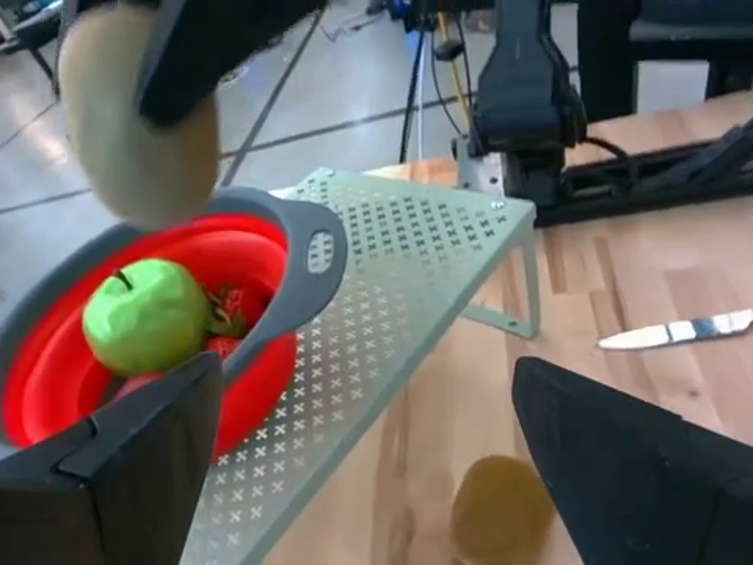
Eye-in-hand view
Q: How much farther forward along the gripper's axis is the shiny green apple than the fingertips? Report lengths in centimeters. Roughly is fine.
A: 17 centimeters
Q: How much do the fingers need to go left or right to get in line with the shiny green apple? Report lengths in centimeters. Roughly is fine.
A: 11 centimeters to the left
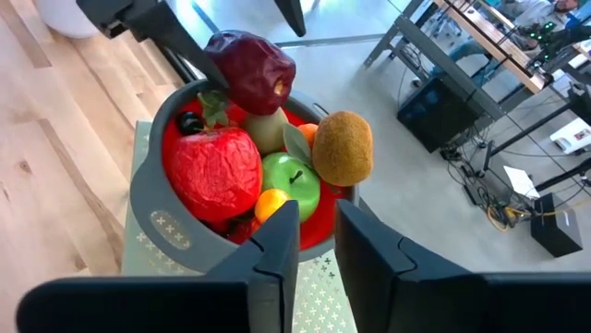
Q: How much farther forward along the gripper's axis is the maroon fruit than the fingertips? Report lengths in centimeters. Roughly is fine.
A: 16 centimeters
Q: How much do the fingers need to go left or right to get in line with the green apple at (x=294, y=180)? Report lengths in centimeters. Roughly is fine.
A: 1 centimeter to the left
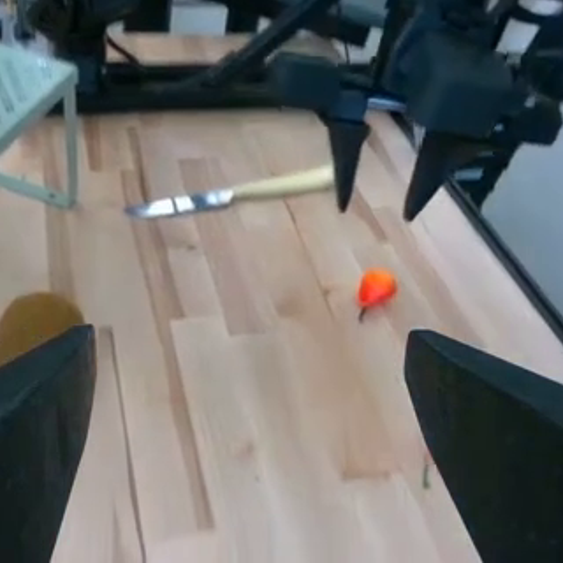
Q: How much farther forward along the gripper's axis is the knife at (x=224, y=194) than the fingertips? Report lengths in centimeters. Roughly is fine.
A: 43 centimeters
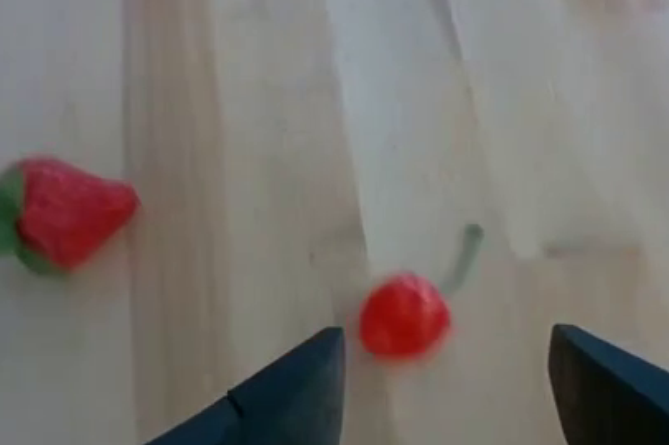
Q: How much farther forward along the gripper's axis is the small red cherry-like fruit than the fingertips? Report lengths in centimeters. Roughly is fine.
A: 4 centimeters
